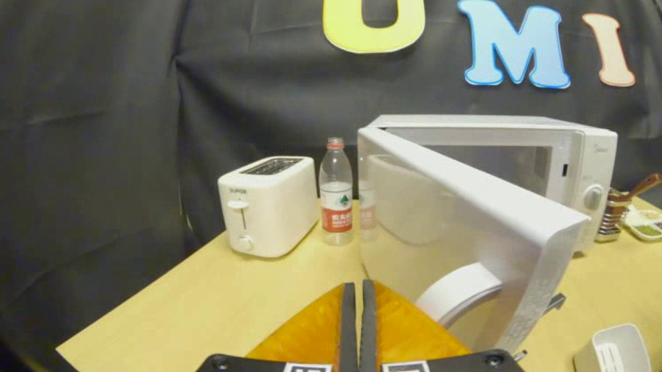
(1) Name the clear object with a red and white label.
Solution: A plastic bottle
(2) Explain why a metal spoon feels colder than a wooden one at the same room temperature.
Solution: Metal conducts heat away from your hand faster than wood does.
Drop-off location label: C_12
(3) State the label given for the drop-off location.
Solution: C_12
(4) Which object, point <345, 29> or the toaster at <267, 204>, has more distance to the camera?
Solution: point <345, 29>
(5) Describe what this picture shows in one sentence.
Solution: A robot gripper faces a light wooden table holding a white toaster, a plastic bottle and a white microwave with its door open, in front of a black cloth with colourful letters.
(6) Check: the bench at <213, 311> nearer than 200 millimetres to camera?
Solution: no
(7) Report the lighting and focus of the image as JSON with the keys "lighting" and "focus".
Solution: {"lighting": "bright indoor light", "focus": "slightly soft"}
